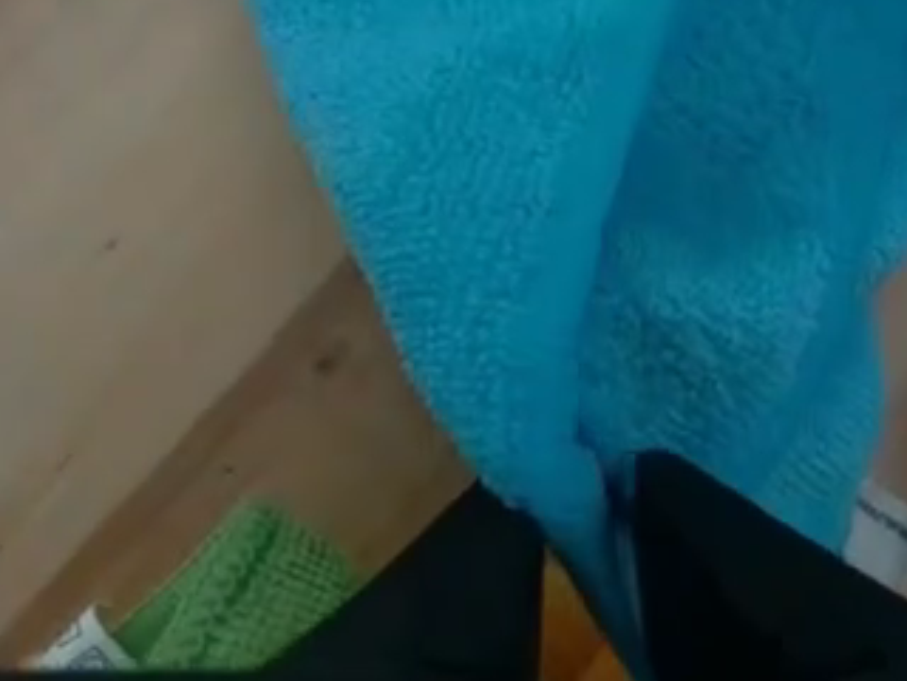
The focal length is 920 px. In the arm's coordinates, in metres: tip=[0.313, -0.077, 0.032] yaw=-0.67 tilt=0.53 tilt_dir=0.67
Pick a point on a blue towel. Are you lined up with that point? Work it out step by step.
Blue towel: pixel (653, 157)
Going straight down, the gripper lands at: (602, 495)
Gap right in the picture ~ 0.010 m
Gap up in the picture ~ 0.046 m
Picture right, in the arm's axes = (cos(yaw), sin(yaw)) = (cos(-0.67), sin(-0.67)) = (0.784, -0.621)
Picture up, in the arm's axes = (-sin(yaw), cos(yaw)) = (0.621, 0.784)
Move = gap right * picture right + gap up * picture up = 0.010 * (0.784, -0.621) + 0.046 * (0.621, 0.784) = (0.036, 0.030) m
New position = tip + move = (0.313, -0.077) + (0.036, 0.030) = (0.349, -0.047) m
Distance to move = sqrt(0.036**2 + 0.030**2) = 0.047 m
Lined up (within 0.02 m)? 0.047 >= 0.02, so no
